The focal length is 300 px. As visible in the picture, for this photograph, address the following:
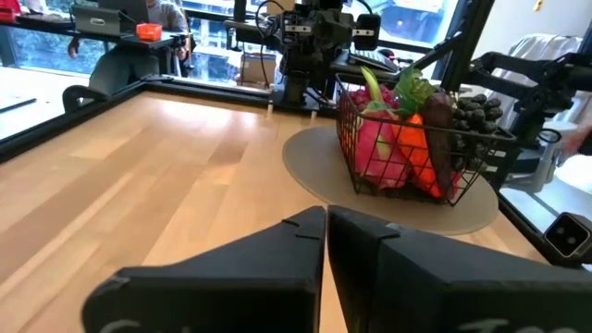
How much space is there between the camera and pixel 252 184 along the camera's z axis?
418 millimetres

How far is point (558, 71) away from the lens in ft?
2.235

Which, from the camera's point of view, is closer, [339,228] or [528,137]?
[339,228]

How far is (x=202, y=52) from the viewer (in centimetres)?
283.1

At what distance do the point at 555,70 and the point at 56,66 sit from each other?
3.676 m

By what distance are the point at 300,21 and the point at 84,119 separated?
0.429 meters

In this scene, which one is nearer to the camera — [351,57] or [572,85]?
[572,85]

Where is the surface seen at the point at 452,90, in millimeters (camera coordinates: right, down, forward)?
(374, -191, 721)

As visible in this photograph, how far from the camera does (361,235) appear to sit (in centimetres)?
7.1

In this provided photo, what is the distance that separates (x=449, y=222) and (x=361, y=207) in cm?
12.2

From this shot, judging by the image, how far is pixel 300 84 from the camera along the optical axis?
732mm

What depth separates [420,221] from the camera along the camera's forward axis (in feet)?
1.299

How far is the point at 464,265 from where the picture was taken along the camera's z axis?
1.90 inches

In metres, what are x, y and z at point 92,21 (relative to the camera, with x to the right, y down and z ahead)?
(-1.119, -0.803, 1.611)

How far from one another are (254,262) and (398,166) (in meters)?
0.415

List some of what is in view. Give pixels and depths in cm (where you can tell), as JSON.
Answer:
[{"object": "mat", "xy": [310, 171], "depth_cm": 47.9}, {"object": "basket", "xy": [462, 176]}]

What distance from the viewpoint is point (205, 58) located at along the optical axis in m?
2.847

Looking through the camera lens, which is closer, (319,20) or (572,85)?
(319,20)
